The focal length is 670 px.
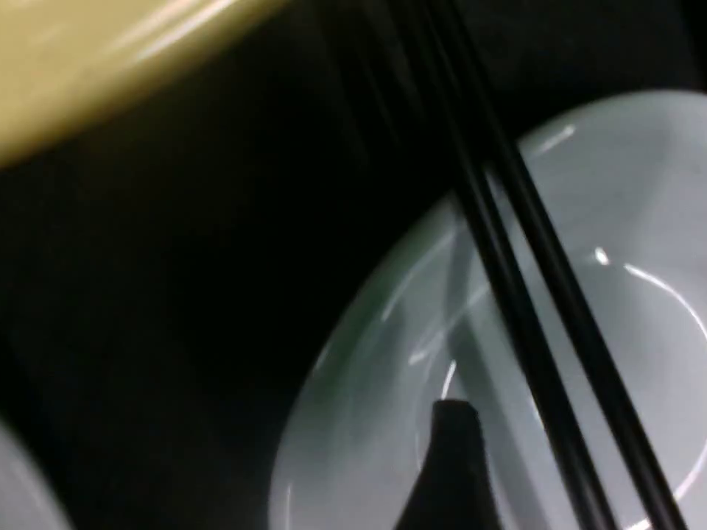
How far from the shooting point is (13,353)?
0.455 ft

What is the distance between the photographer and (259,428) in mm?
148

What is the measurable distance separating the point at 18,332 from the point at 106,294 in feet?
0.062

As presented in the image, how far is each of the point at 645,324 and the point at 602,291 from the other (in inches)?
0.55

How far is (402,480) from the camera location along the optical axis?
14.6cm

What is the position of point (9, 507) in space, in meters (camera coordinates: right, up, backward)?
(-0.071, -0.050, -0.141)

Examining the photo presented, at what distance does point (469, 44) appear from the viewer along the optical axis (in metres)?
0.131

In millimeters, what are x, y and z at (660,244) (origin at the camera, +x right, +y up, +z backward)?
(65, 4, -138)

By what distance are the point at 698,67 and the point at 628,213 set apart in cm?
3.6

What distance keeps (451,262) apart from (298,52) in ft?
0.167

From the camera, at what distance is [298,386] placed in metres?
0.148

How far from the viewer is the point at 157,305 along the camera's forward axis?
0.139 metres

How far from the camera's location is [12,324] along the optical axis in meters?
0.137

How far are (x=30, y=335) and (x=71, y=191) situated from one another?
0.030m

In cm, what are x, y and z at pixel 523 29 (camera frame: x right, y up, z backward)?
(3.4, 4.7, -13.4)

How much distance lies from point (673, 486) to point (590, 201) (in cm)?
7.9

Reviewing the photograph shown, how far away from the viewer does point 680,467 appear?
15.7 centimetres

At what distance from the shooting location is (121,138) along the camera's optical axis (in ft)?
0.436
